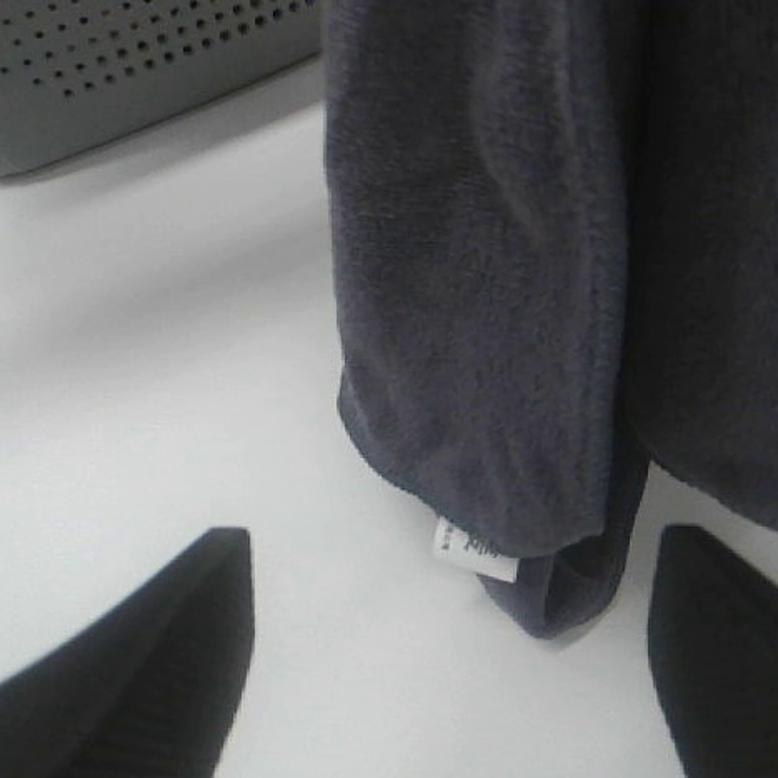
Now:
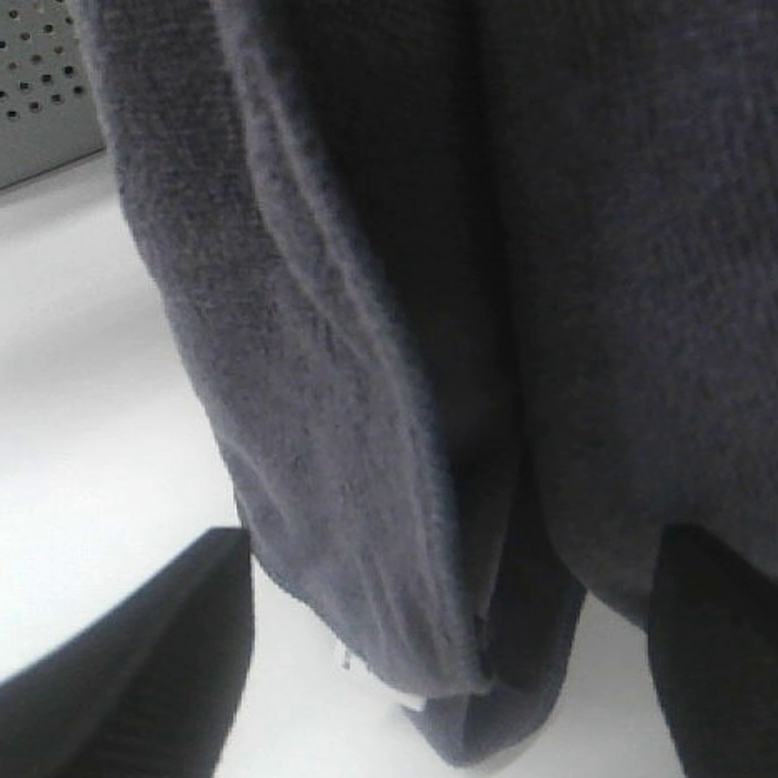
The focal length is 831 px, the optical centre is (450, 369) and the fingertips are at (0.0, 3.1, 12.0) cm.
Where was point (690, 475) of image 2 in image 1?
out of view
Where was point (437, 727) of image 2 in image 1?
[521, 601]
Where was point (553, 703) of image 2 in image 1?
[615, 589]
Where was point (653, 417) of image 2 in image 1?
[764, 289]
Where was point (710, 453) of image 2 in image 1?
out of view
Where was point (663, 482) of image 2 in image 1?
[762, 348]
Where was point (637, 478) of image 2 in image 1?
[739, 347]
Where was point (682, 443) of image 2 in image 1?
out of view
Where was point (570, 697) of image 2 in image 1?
[628, 585]
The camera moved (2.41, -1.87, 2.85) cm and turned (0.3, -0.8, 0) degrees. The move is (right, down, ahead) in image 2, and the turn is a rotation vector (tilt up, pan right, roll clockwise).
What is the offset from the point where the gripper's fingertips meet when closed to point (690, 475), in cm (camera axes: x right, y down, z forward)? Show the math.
Same point in image 1: out of view, so can't triangulate
Depth by eye ≈ 10.9 cm
Right of the camera = (x - centre x) * depth / focal length = (690 - 450) * 10.9 / 831 = 3.1 cm
Down from the camera = (y - centre y) * depth / focal length = (475 - 369) * 10.9 / 831 = 1.4 cm
Offset = (right, down, depth) - fingertips = (3.1, 1.4, 10.9) - (0.0, 3.1, 12.0) = (3.1, -1.7, -1.1) cm
Between the fingers? no
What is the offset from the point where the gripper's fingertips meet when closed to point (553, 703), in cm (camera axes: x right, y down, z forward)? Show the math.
Same point in image 1: (615, 589)
Lens distortion: small
Corrected for the turn = (615, 589) rotated by (-0.3, 0.8, 0) degrees = (627, 594)
Disparity in y = 594 - 703 = -109 px
Pixels from centre = 594 - 369 = 225 px
Depth = (focal length * move down - pixels from centre * move ahead) / disparity = (831 * (-1.87) - 225 * 2.85) / (-109) = (-1553.97 - 641.25) / (-109) = -2195.22 / (-109) = 20.1 cm
Right of the camera = (x - centre x) * depth / focal length = (553 - 450) * 20.1 / 831 = 2.5 cm
Down from the camera = (y - centre y) * depth / focal length = (703 - 369) * 20.1 / 831 = 8.1 cm
Offset = (right, down, depth) - fingertips = (2.5, 8.1, 20.1) - (0.0, 3.1, 12.0) = (2.5, 5.0, 8.1) cm
Between the fingers? no
